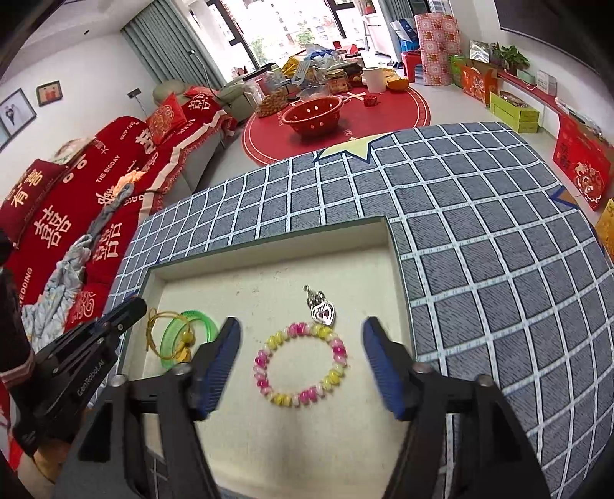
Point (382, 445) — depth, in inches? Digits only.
4
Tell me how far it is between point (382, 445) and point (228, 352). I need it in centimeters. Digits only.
12
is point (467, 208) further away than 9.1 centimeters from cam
Yes
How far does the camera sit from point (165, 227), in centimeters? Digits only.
39
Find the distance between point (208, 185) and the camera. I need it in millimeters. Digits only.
1609
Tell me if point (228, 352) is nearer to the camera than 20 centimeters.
Yes
